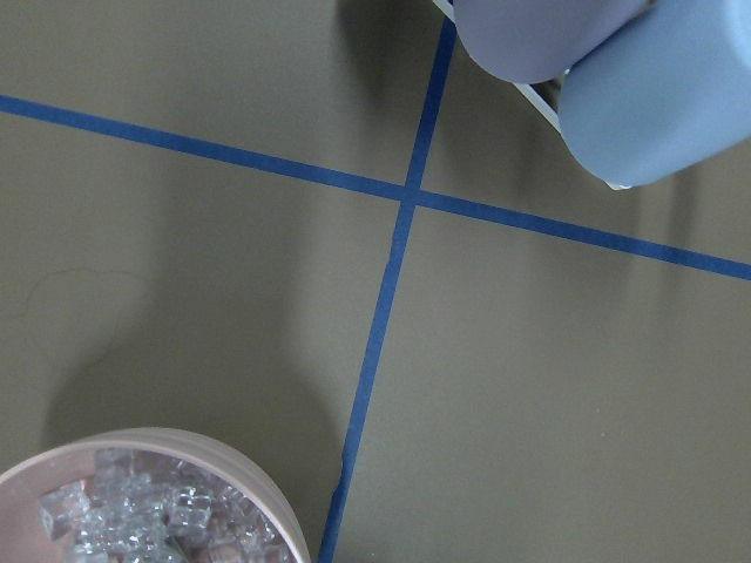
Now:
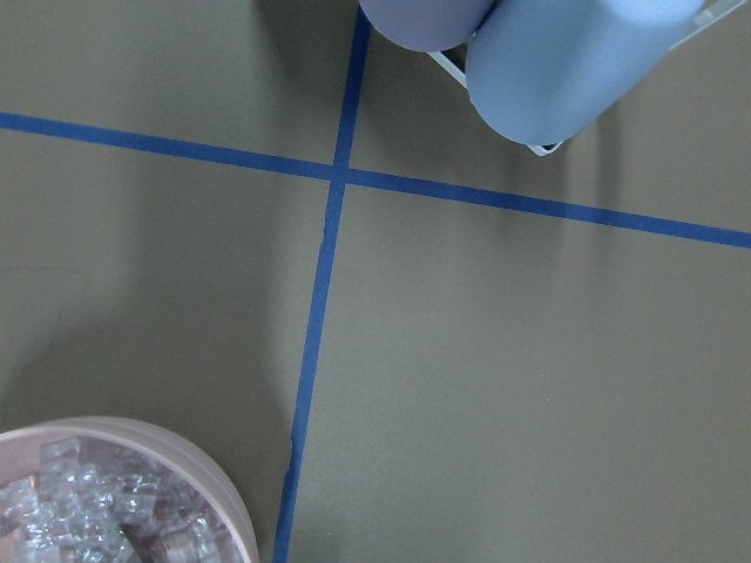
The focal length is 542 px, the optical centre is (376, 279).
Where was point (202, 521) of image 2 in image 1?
[252, 535]
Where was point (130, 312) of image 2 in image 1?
[190, 321]
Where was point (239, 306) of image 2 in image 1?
[300, 322]
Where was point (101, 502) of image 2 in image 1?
[154, 512]
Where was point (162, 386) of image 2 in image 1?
[216, 396]
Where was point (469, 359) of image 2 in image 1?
[527, 390]
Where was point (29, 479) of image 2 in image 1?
[80, 483]
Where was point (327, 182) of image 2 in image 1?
[397, 202]
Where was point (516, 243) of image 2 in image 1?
[584, 276]
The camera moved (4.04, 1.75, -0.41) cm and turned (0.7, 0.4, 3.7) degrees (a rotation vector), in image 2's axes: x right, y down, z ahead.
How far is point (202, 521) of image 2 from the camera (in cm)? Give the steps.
In image 1: (252, 535)
Lens distortion: small
Corrected for the turn = (252, 535) rotated by (-0.7, -0.4, -3.7) degrees = (264, 551)
Parallax in x = 264 - 202 = 62 px
Pixels from centre = 264 - 376 = -112 px
Depth = (focal length × move right - pixels from centre × move ahead) / parallax = (542 × 4.04 - (-112) × (-0.41)) / 62 = (2189.68 - 45.92) / 62 = 2143.76 / 62 = 34.6 cm
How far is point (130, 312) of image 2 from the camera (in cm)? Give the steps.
In image 1: (190, 321)
Lens distortion: small
Corrected for the turn = (190, 321) rotated by (-0.7, -0.4, -3.7) degrees = (189, 340)
Parallax in x = 189 - 130 = 59 px
Pixels from centre = 189 - 376 = -187 px
Depth = (focal length × move right - pixels from centre × move ahead) / parallax = (542 × 4.04 - (-187) × (-0.41)) / 59 = (2189.68 - 76.67) / 59 = 2113.01 / 59 = 35.8 cm
